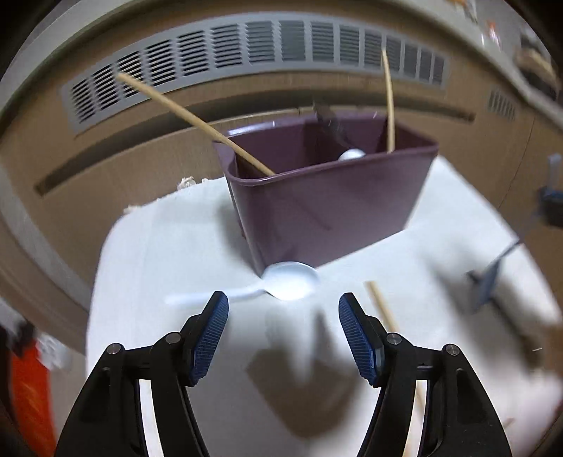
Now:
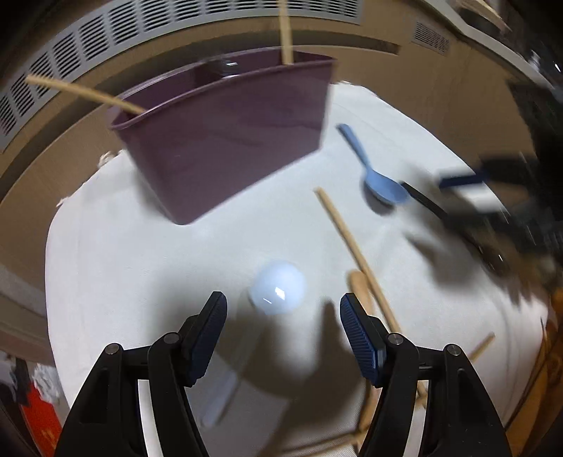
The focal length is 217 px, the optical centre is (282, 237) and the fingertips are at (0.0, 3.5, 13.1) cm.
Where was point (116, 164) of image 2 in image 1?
[198, 192]
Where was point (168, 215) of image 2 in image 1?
[256, 269]
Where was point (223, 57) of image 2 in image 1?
[332, 118]
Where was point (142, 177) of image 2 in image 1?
[240, 226]
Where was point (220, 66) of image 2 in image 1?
[332, 130]
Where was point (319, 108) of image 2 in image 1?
[415, 190]
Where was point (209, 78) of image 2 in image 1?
[316, 136]
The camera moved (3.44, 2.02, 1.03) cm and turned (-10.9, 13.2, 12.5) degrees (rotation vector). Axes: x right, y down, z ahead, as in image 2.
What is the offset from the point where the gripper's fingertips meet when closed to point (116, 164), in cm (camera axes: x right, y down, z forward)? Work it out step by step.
Match in image 1: (198, 192)
Lens distortion: too large to triangulate
Estimated depth ≈ 21.0 cm
Right of the camera ≈ -21.7 cm
Down from the camera ≈ -9.5 cm
From the fingertips = (right, down, depth) − fingertips = (-21.7, -9.5, 21.0) − (0.0, 3.5, 13.1) = (-21.7, -13.0, 7.9) cm
Between the fingers? no
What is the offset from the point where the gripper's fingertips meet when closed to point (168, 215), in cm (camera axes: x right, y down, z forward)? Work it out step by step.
Match in image 1: (256, 269)
Lens distortion: too large to triangulate
Estimated depth ≈ 16.0 cm
Right of the camera ≈ -9.4 cm
Down from the camera ≈ -1.8 cm
From the fingertips = (right, down, depth) − fingertips = (-9.4, -1.8, 16.0) − (0.0, 3.5, 13.1) = (-9.4, -5.3, 2.9) cm
Between the fingers? no
